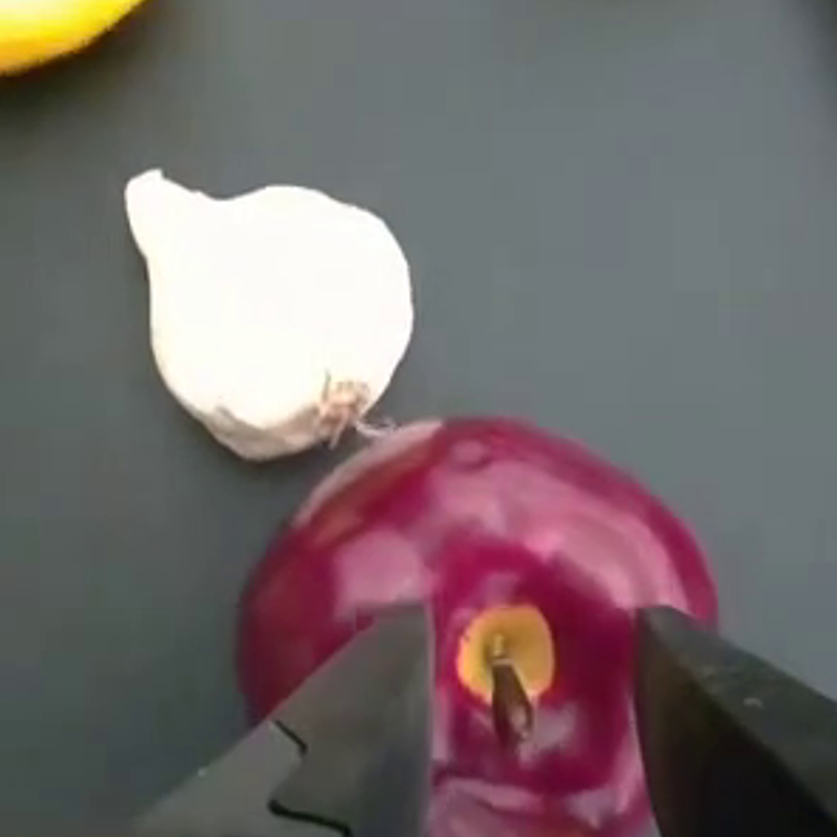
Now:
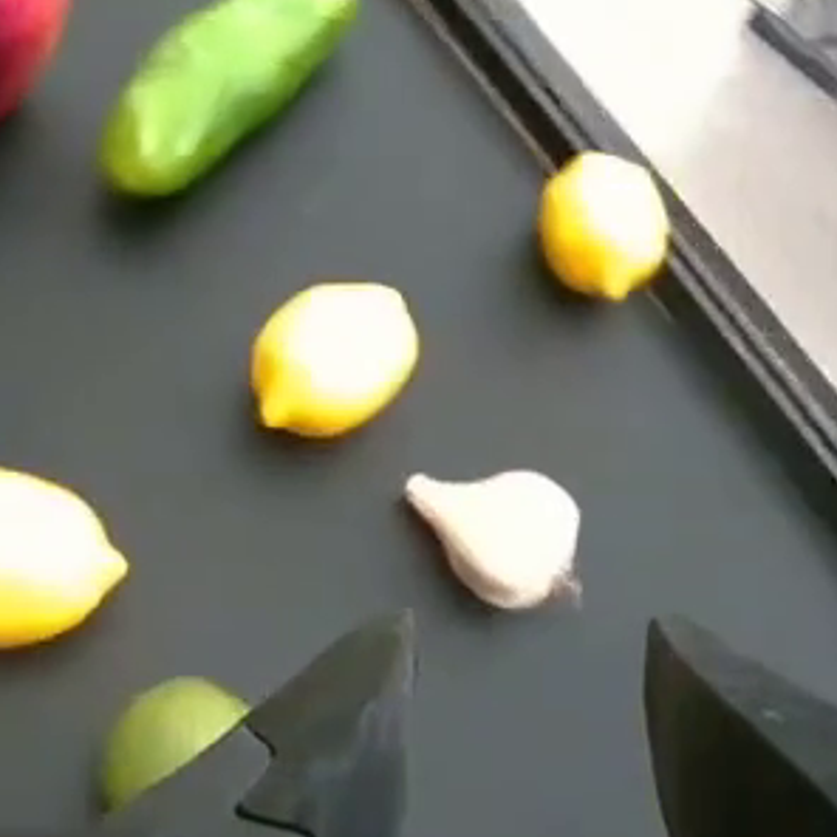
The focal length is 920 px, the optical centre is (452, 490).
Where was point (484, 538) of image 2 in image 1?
[195, 317]
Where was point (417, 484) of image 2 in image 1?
[139, 194]
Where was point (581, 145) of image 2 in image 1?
out of view
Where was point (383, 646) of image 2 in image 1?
on the gripper
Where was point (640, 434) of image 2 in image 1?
[678, 160]
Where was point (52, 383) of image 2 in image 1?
out of view
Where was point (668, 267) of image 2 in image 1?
out of view
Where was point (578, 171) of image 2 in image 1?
out of view
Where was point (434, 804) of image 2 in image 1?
[53, 759]
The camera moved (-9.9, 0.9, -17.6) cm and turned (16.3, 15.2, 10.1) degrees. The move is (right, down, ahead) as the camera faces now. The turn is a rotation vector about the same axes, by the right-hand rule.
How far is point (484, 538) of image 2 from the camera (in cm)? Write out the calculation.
Match in image 1: (195, 317)
Lens distortion: small
Without the rotation = (195, 317) rotated by (-16.3, -15.2, -10.1) degrees = (-101, 653)
Disparity in x = -101 − 484 = -585 px
Pixels from centre = -101 − 452 = -553 px
Depth = (focal length × move right − pixels from centre × move ahead) / disparity = (920 × (-9.9) − (-553) × (-17.6)) / (-585) = (-9108 − 9732.8) / (-585) = -18840.8 / (-585) = 32.2 cm
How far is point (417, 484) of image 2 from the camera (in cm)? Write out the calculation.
Match in image 1: (139, 194)
Lens distortion: small
Without the rotation = (139, 194) rotated by (-16.3, -15.2, -10.1) degrees = (-177, 531)
Disparity in x = -177 − 417 = -594 px
Pixels from centre = -177 − 452 = -629 px
Depth = (focal length × move right − pixels from centre × move ahead) / disparity = (920 × (-9.9) − (-629) × (-17.6)) / (-594) = (-9108 − 11070.4) / (-594) = -20178.4 / (-594) = 34.0 cm
